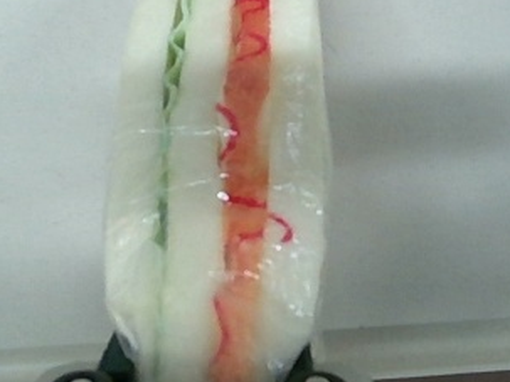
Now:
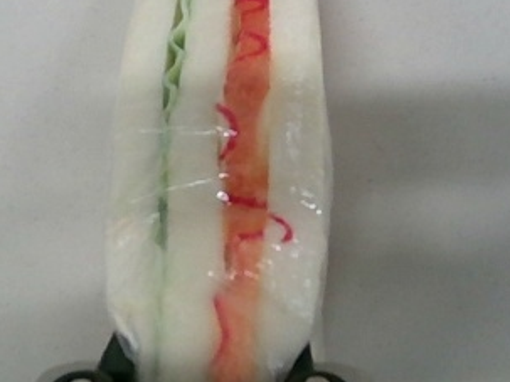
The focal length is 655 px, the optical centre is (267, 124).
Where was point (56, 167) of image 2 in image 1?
[55, 64]
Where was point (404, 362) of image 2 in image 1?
[354, 236]
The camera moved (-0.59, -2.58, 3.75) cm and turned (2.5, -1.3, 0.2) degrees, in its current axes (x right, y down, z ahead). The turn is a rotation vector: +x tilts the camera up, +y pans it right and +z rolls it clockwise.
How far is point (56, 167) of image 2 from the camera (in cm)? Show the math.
Match in image 1: (55, 64)
Lens distortion: small
With the camera's turn undone = (55, 64) rotated by (-2.5, 1.3, -0.2) degrees = (72, 94)
Disparity in y = 94 - 167 = -73 px
Pixels from centre = 94 - 124 = -30 px
Depth = (focal length * move down - pixels from centre * move ahead) / disparity = (655 * (-2.58) - (-30) * 3.75) / (-73) = (-1689.9 - (-112.5)) / (-73) = -1577.4 / (-73) = 21.6 cm
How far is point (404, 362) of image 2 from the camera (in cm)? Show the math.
Match in image 1: (354, 236)
Lens distortion: small
With the camera's turn undone = (354, 236) rotated by (-2.5, 1.3, -0.2) degrees = (370, 266)
Disparity in y = 266 - 362 = -96 px
Pixels from centre = 266 - 124 = 142 px
Depth = (focal length * move down - pixels from centre * move ahead) / disparity = (655 * (-2.58) - 142 * 3.75) / (-96) = (-1689.9 - 532.5) / (-96) = -2222.4 / (-96) = 23.2 cm
